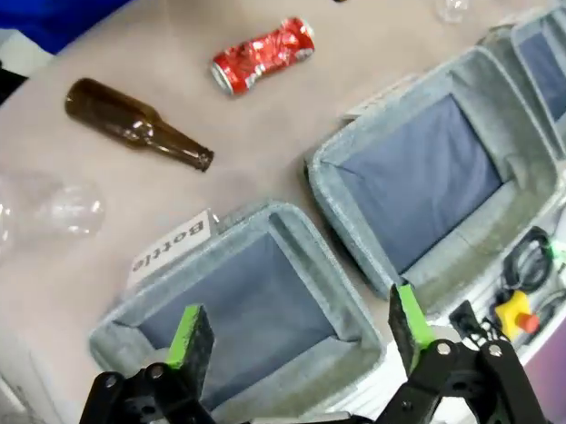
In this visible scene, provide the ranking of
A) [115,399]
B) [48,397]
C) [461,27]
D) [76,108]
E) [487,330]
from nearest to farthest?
[115,399], [76,108], [48,397], [461,27], [487,330]

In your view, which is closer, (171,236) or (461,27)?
(171,236)

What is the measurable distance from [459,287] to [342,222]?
161mm

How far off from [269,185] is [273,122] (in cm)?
7.8

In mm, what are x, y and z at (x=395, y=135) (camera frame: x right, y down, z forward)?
(145, -99, 402)

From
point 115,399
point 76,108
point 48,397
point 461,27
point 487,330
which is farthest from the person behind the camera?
point 487,330

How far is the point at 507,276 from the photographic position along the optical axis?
1.934ft

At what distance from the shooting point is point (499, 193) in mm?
416

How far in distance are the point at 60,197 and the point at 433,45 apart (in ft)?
1.851

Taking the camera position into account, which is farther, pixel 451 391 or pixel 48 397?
pixel 48 397

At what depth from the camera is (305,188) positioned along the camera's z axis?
0.398 metres

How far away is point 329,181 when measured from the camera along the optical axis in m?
0.372

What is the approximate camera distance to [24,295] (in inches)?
13.85

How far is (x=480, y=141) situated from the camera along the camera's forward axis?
0.421 metres

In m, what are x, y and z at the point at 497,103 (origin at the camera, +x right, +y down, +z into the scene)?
(0.295, -0.151, 0.370)

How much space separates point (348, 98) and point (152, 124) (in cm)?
24.2

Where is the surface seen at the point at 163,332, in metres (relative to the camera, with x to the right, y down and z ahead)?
(-0.150, 0.150, 0.374)

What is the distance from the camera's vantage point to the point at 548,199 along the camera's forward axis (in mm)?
327

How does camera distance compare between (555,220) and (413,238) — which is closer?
(413,238)

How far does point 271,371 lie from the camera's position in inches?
15.61

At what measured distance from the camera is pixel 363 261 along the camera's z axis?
0.329 m

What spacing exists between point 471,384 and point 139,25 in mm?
486

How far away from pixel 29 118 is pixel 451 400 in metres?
0.958
